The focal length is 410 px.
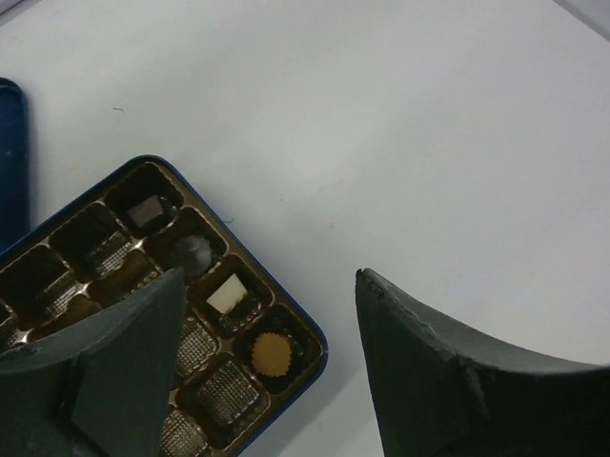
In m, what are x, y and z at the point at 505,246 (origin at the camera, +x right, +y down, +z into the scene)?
(0.158, 0.014, 0.337)

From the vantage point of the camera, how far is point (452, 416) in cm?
7.2

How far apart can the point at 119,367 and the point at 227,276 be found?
18.9cm

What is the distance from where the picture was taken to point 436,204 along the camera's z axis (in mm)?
342

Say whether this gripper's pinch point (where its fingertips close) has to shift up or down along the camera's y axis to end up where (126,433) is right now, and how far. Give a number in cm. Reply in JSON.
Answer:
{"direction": "down", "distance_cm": 2.8}

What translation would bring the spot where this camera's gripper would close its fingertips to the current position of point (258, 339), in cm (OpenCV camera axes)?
(-1.8, 5.6, 12.0)

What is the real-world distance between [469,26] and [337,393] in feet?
1.170

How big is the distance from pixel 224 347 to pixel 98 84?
0.254 metres

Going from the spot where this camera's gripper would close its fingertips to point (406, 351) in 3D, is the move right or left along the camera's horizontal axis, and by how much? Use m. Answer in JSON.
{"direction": "right", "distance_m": 0.036}

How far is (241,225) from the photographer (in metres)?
0.318

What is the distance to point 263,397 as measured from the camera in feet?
0.827

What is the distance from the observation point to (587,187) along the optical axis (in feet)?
1.189

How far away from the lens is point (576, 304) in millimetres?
329

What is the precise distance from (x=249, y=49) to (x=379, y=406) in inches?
13.28

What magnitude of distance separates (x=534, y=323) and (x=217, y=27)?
0.364m

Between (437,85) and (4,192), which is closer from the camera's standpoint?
(4,192)

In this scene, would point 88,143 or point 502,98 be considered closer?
point 88,143

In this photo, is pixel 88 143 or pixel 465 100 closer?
pixel 88 143

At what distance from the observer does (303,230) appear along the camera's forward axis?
12.68 inches

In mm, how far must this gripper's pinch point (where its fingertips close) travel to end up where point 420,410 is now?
75

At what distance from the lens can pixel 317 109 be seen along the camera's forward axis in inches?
14.09

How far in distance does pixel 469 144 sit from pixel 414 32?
123 millimetres

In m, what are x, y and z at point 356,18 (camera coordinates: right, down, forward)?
(0.048, -0.199, 0.393)

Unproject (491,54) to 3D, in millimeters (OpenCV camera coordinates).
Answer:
(173, -162, 397)

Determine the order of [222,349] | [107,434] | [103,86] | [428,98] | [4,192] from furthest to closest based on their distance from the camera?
[428,98] > [103,86] > [4,192] > [222,349] > [107,434]

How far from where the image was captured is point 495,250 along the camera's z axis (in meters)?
0.335

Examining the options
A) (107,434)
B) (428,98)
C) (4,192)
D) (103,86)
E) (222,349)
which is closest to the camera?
(107,434)
